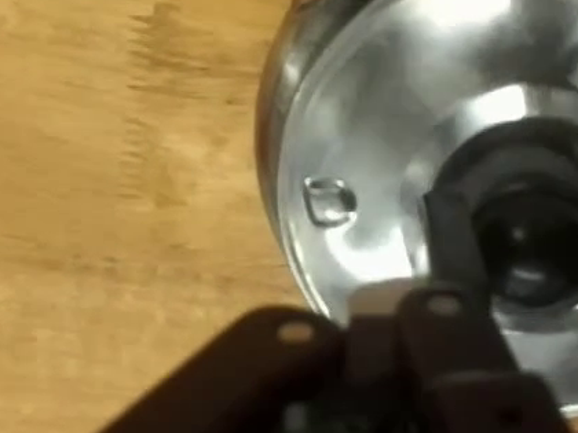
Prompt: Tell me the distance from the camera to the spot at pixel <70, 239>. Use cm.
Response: 29.5 cm

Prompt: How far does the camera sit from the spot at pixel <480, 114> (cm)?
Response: 18.3 cm

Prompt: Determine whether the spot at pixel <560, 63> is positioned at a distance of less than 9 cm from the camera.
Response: No

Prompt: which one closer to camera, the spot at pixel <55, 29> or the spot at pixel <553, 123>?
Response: The spot at pixel <553, 123>

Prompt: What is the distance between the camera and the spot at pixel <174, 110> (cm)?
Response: 27.4 cm

